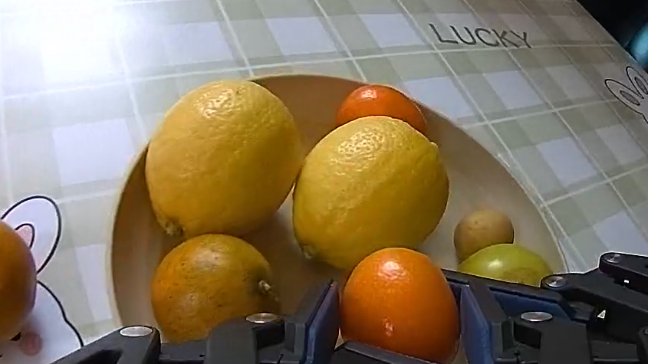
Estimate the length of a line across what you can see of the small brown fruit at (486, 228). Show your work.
Physical size ≈ 2.8 cm
Edges: (453, 244), (509, 219)
Size in the image = √((509 − 453)² + (244 − 219)²) = 61 px
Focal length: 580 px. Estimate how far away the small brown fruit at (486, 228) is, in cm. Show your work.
Distance = focal length × physical size / size in the image = 580 × 2.8 / 61 = 26.6 cm
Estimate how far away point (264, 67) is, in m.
0.298
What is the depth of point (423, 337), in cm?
13.9
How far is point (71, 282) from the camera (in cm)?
18.5
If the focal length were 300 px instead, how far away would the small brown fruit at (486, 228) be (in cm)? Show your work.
Distance = focal length × physical size / size in the image = 300 × 2.8 / 61 = 13.8 cm
